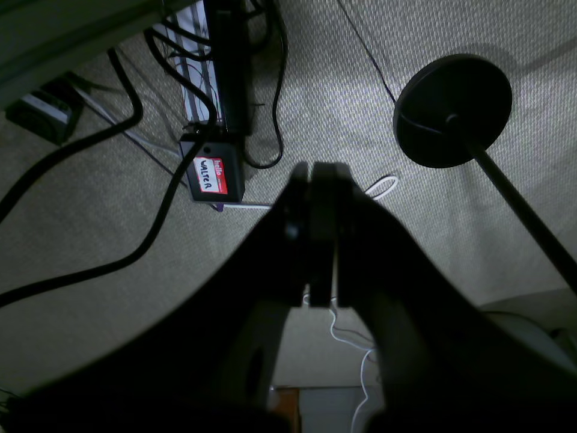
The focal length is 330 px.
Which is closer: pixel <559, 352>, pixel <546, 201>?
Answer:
pixel <546, 201>
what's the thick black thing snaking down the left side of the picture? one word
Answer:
cable
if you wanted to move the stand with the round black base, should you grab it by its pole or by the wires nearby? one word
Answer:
pole
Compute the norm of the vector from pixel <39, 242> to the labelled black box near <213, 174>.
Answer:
around 54.5 centimetres
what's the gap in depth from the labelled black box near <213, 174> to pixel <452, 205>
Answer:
around 12.4 centimetres
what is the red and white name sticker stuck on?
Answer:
a small black box
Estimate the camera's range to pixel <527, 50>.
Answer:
around 51.1 centimetres
